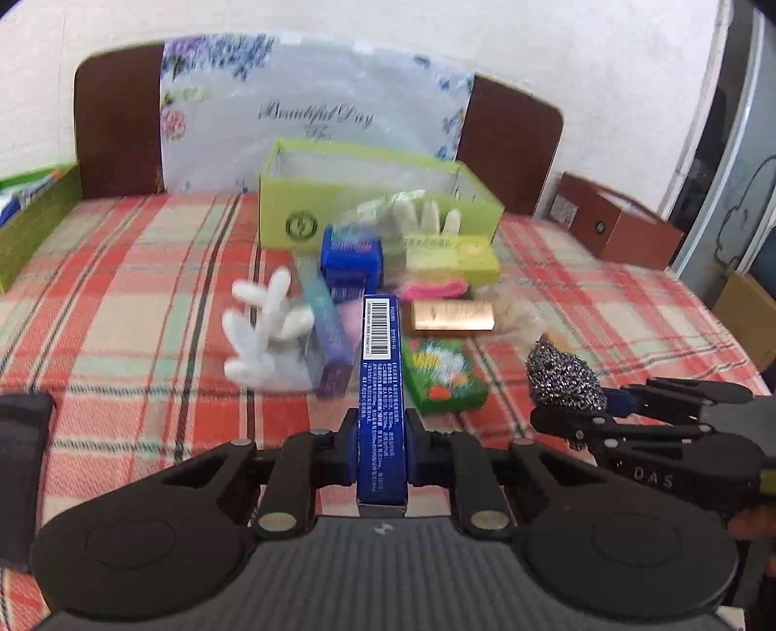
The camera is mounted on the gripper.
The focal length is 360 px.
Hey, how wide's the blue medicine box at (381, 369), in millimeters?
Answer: 17 millimeters
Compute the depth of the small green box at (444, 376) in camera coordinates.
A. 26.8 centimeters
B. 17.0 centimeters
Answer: A. 26.8 centimeters
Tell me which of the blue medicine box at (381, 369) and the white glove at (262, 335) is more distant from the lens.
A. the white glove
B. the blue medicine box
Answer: A. the white glove
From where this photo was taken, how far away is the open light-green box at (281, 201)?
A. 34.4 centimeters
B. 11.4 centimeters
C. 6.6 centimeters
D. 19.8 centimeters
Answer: A. 34.4 centimeters
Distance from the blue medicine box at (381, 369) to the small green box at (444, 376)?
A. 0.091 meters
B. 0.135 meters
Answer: B. 0.135 meters
